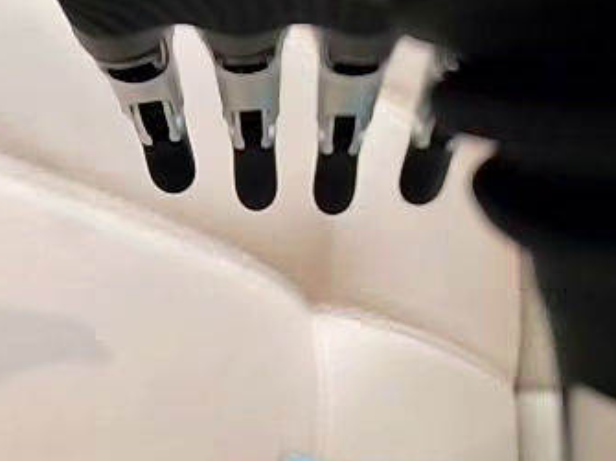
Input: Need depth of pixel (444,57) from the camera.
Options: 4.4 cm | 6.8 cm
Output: 6.8 cm
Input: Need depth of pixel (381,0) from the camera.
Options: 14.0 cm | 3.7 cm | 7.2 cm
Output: 7.2 cm
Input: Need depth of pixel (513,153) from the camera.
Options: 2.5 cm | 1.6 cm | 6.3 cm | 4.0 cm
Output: 6.3 cm
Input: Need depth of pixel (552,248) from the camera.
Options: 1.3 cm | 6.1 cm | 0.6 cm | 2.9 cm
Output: 6.1 cm
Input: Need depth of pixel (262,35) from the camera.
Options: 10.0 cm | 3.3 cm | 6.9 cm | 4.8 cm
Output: 10.0 cm
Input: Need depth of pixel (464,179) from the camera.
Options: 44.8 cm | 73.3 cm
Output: 44.8 cm
